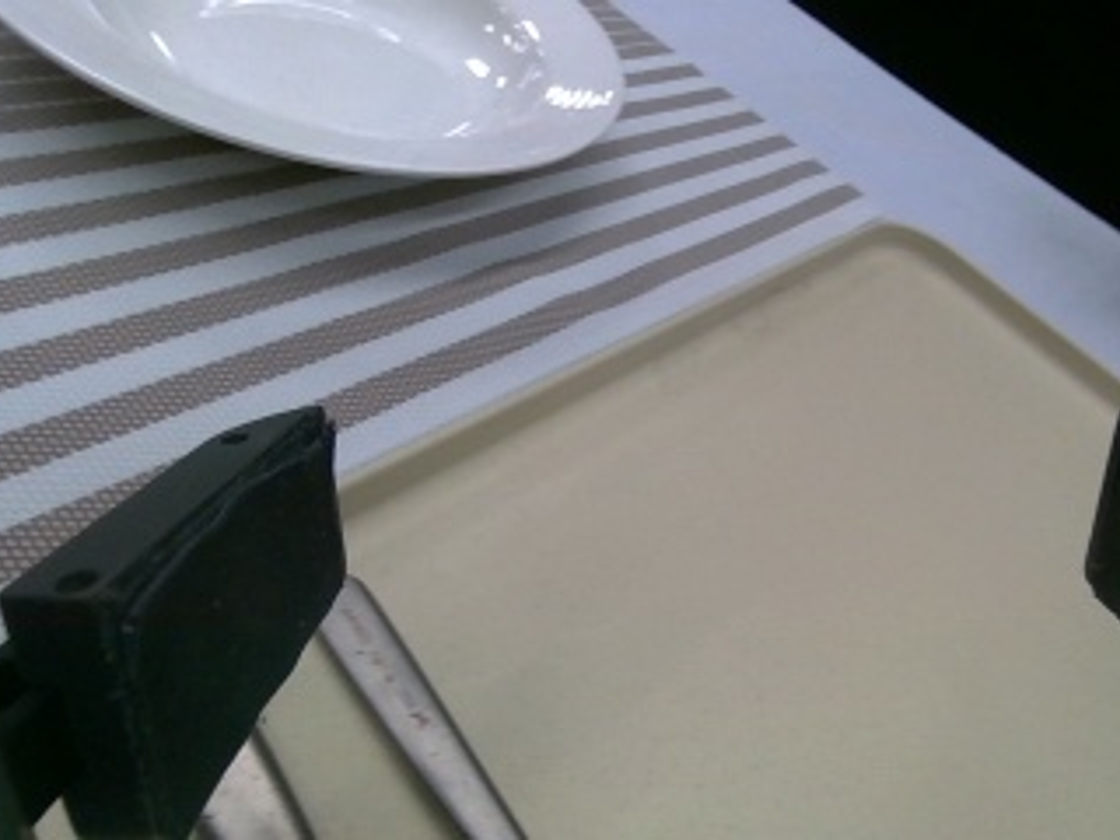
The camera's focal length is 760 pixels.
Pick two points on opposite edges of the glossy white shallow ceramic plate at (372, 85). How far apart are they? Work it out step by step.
Physical size ≈ 17.0 cm
Opposite edges: (99, 87), (621, 87)
Size in the image = 621 - 99 = 522 px
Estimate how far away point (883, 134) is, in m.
0.459
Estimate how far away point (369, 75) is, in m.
0.289
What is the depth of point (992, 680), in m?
0.210
